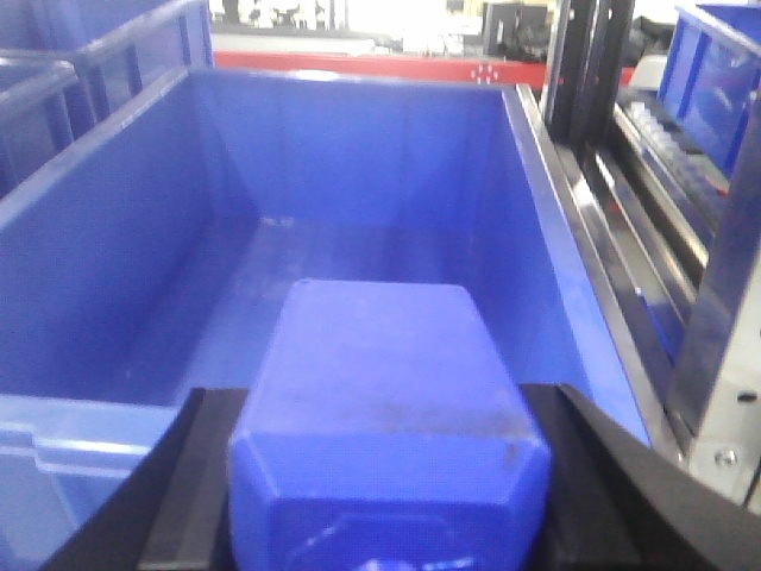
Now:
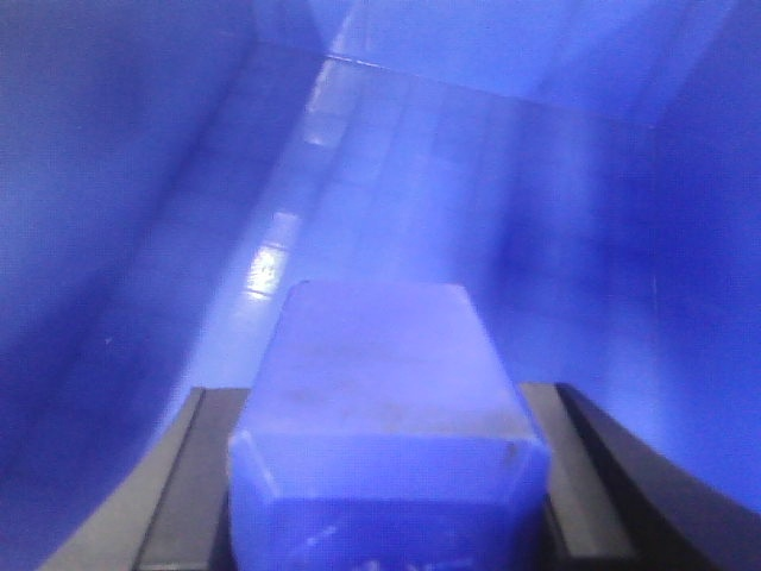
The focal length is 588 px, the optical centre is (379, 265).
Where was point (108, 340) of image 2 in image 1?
[127, 377]
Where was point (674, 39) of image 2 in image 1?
[465, 176]
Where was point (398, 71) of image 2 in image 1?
[308, 219]
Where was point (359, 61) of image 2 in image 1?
[282, 216]
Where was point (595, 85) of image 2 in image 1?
[429, 209]
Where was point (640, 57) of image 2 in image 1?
[449, 189]
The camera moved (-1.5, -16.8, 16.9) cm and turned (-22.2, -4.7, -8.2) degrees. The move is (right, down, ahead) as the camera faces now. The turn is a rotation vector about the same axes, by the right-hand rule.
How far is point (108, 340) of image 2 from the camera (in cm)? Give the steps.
In image 1: (127, 377)
Lens distortion: small
Corrected for the turn = (127, 377) rotated by (22.2, 4.7, 8.2) degrees = (183, 114)
Shift in y = 114 − 340 = -226 px
Pixels from centre = 114 − 265 = -151 px
Depth = (focal length × move down − pixels from centre × move ahead) / shift = (588 × (-16.8) − (-151) × 16.9) / (-226) = (-9878.4 − (-2551.9)) / (-226) = -7326.5 / (-226) = 32.4 cm
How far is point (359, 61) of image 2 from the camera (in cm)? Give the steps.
In image 1: (282, 216)
Lens distortion: small
Corrected for the turn = (282, 216) rotated by (22.2, 4.7, 8.2) degrees = (349, -44)
Shift in y = -44 − 61 = -105 px
Pixels from centre = -44 − 265 = -309 px
Depth = (focal length × move down − pixels from centre × move ahead) / shift = (588 × (-16.8) − (-309) × 16.9) / (-105) = (-9878.4 − (-5222.1)) / (-105) = -4656.3 / (-105) = 44.3 cm
